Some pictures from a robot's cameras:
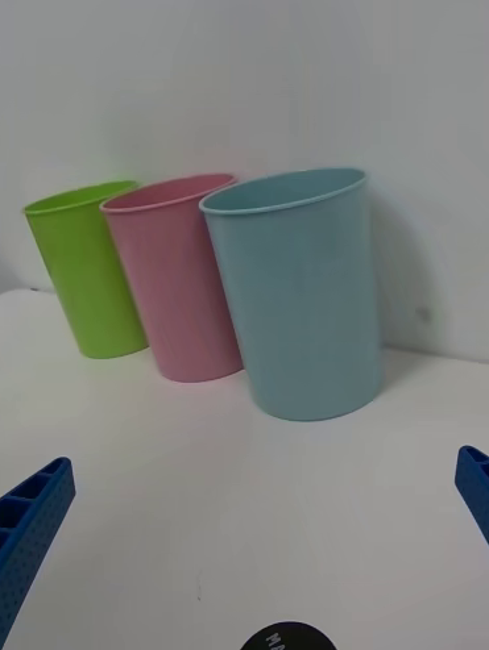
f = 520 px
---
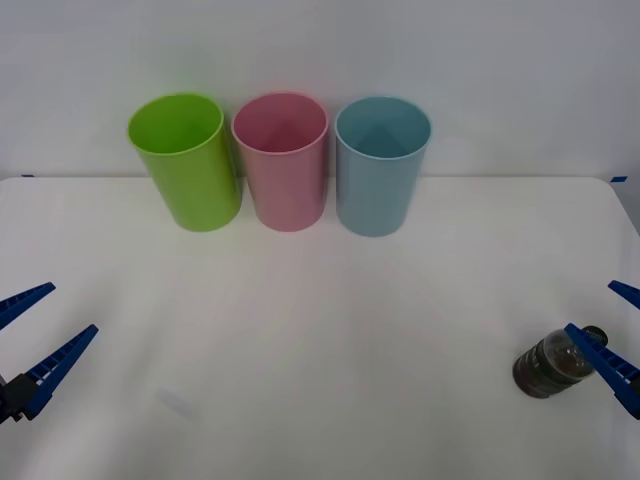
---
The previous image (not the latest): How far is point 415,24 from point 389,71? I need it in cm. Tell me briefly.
They're about 4.5 cm apart.
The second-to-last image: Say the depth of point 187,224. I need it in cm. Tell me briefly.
54.6 cm or so.
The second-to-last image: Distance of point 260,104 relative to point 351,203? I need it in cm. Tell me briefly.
Roughly 21.4 cm.
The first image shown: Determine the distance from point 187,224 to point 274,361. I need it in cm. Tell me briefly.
About 17.2 cm apart.
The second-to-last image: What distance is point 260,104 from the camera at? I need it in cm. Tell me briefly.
Roughly 58.3 cm.
